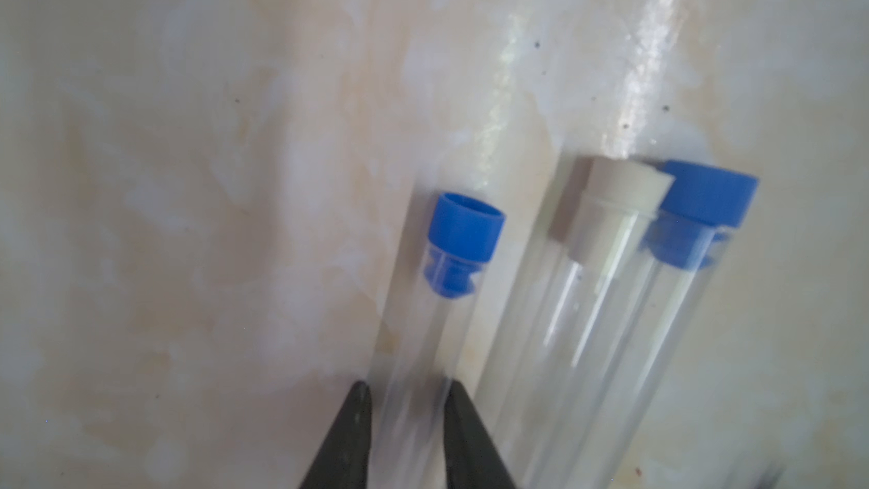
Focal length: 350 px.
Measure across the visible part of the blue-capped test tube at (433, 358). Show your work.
Physical size ≈ 1.7 cm
Endpoints: (396, 347), (456, 365)
Size in pixels = √((456 - 396)² + (365 - 347)²) = 63 px
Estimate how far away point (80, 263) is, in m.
0.096
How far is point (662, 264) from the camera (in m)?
0.085
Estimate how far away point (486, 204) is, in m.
0.084
